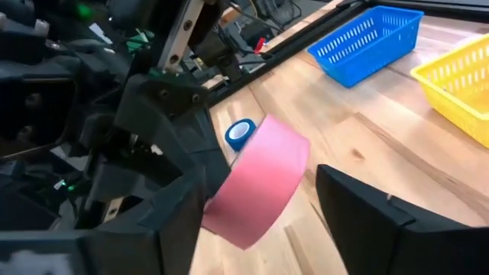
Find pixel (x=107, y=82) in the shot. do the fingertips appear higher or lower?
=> Lower
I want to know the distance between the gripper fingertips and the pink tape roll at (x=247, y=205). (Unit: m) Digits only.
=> 0.017
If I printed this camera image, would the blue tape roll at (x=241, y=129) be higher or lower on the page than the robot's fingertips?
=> Higher
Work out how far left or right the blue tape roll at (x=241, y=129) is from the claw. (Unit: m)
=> left by 0.013
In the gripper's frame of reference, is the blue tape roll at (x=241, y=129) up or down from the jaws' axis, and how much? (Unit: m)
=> down by 0.093
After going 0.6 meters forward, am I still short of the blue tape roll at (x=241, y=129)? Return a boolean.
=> False
